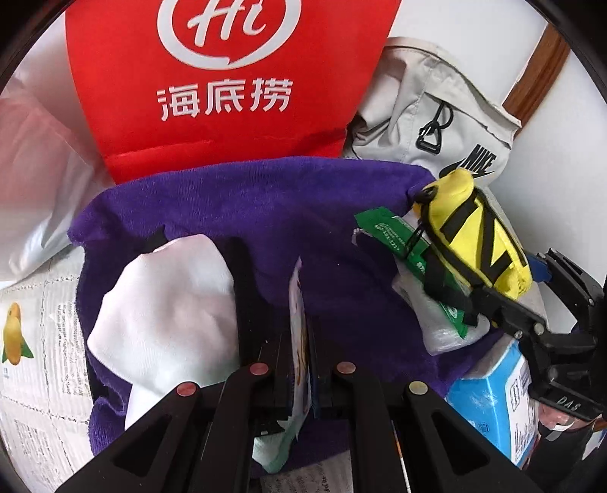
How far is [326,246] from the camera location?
0.19m

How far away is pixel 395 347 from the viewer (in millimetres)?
161

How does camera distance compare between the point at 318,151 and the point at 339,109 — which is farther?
the point at 318,151

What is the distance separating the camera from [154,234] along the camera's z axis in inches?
6.25

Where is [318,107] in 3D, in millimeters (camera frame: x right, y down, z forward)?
(15, -122, 153)

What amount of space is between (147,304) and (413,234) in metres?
0.18

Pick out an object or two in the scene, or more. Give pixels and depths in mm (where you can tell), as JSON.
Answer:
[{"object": "white cloth", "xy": [171, 303], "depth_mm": 91}, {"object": "green-labelled packet", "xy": [410, 250], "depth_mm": 161}, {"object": "purple towel", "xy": [266, 212], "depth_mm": 189}, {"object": "blue tissue pack", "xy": [489, 402]}]

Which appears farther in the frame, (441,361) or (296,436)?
(441,361)

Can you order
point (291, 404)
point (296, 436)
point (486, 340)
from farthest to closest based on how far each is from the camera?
1. point (486, 340)
2. point (296, 436)
3. point (291, 404)

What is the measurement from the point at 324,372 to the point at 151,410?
0.06 metres

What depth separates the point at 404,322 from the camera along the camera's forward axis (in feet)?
0.56

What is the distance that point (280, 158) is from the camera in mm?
181

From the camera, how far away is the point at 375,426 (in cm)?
5.1

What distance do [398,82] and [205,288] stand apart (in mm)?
249

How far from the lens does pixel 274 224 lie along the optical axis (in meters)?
0.19

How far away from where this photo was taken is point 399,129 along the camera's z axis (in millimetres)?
204

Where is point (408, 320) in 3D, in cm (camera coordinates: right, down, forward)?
(8.9, 4.6, 17.1)

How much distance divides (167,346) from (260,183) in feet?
0.47
